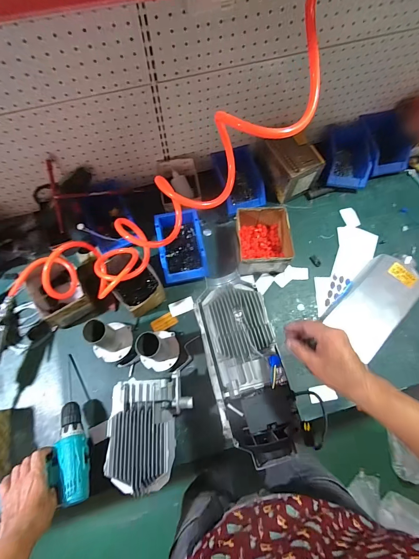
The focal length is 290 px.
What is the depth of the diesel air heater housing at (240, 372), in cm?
58.3
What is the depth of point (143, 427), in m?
0.571
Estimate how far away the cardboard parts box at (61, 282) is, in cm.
72.2
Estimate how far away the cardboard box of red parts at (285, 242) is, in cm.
78.3
